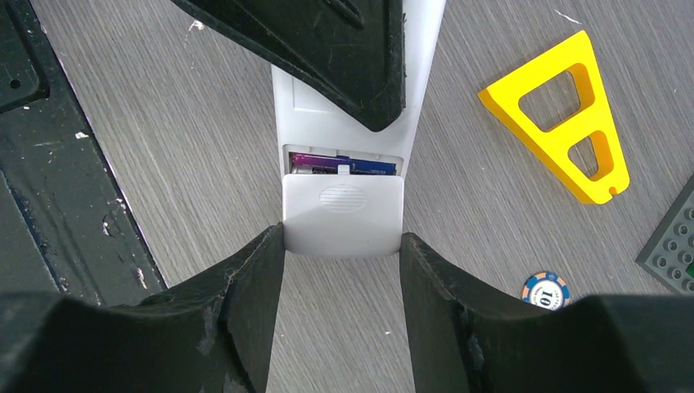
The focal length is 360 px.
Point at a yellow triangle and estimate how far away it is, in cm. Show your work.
Pixel: (570, 57)
Opposite edges: (530, 61), (611, 196)
Span in the image = sqrt((611 - 530)^2 + (196 - 61)^2) = 157 px
Real span: about 12.5 cm
Distance from the camera = focal length * real span / span in the image = 360 * 12.5 / 157 = 28.7 cm
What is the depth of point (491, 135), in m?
0.279
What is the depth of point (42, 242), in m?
0.240
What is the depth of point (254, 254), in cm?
11.0
